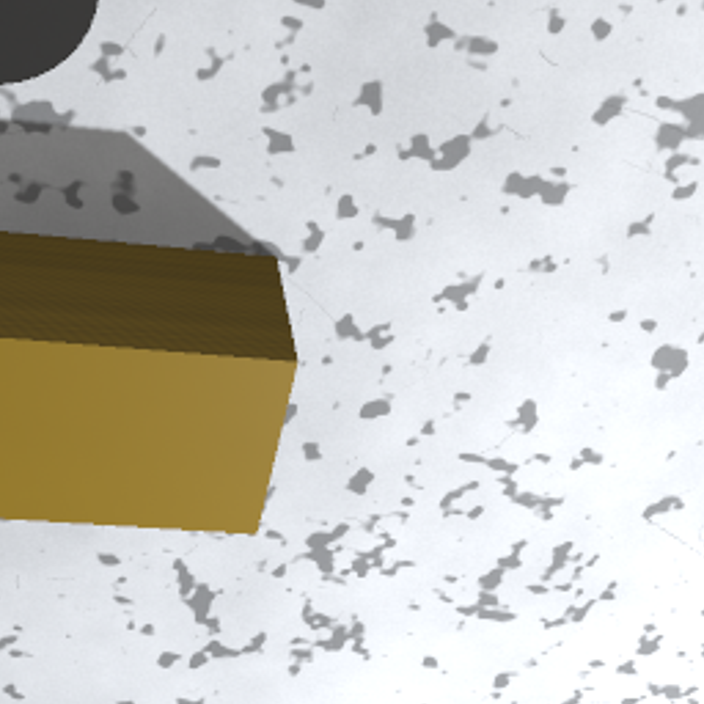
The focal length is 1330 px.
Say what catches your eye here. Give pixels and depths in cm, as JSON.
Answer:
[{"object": "block", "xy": [122, 383], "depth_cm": 23.9}]

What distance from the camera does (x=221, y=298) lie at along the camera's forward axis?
0.832 ft

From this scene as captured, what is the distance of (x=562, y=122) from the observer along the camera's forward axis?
0.262 metres

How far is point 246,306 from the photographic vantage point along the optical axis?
253mm

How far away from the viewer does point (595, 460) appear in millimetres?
317

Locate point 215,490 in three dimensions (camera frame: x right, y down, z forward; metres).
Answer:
(-0.026, 0.027, 0.258)

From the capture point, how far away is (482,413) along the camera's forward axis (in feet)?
0.996

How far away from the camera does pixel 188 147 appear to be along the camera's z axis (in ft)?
0.828

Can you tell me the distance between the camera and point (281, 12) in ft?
0.786

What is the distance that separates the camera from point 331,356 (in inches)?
11.31
